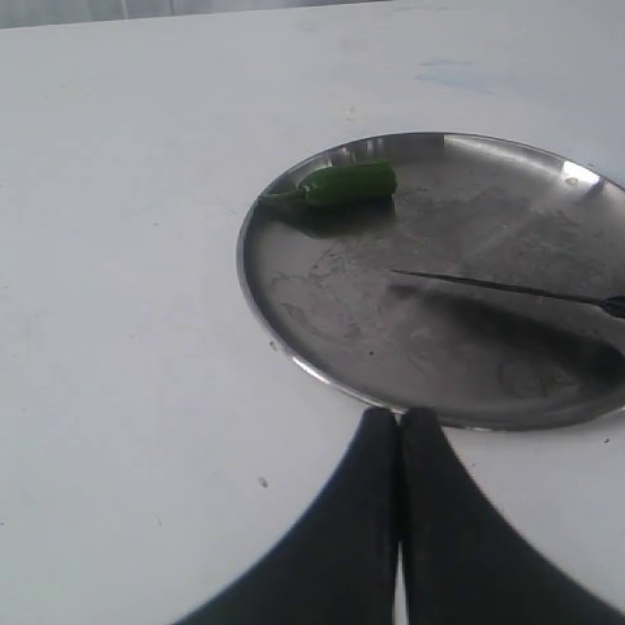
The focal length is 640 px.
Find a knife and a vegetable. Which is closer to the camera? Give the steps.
Knife: pixel (600, 302), depth ≈ 33.9 cm
Vegetable: pixel (347, 185), depth ≈ 39.9 cm
Comparison: 33.9 < 39.9
Closer: knife
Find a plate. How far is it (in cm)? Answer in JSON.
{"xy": [496, 195], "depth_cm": 43.0}
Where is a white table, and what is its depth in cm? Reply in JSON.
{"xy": [106, 261], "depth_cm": 35.5}
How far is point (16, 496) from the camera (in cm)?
24.3
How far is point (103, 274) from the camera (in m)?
0.35
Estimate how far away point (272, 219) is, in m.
0.38
